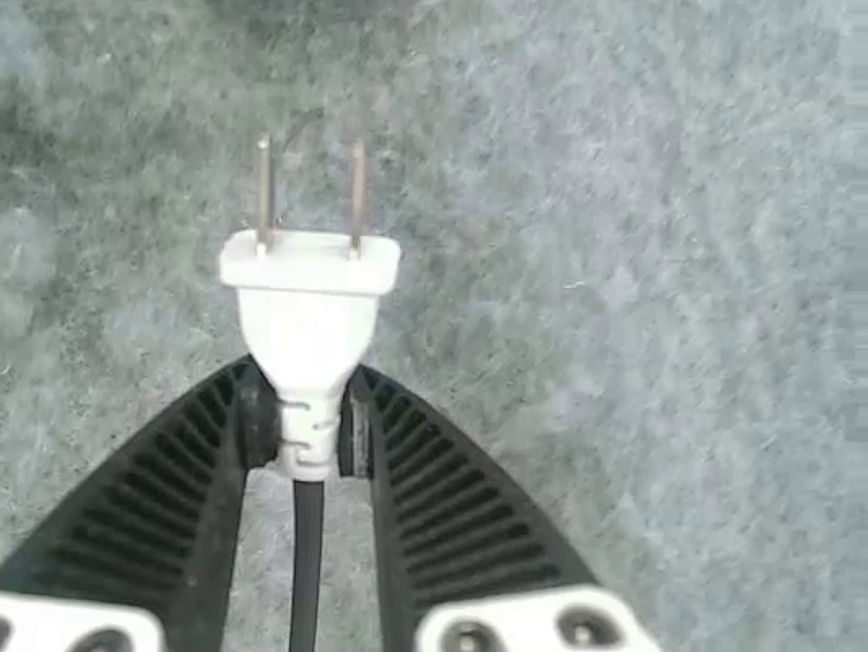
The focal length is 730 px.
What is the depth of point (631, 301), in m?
0.235
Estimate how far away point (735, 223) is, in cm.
24.7
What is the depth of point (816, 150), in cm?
25.6
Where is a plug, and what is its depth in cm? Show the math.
Position in the image: (311, 298)
Opposite edges: (237, 295), (371, 339)
Apparent size = sqrt((371 - 237)^2 + (339 - 295)^2) = 141 px
True size: about 2.2 cm
Depth = focal length * true size / apparent size = 730 * 2.2 / 141 = 11.4 cm
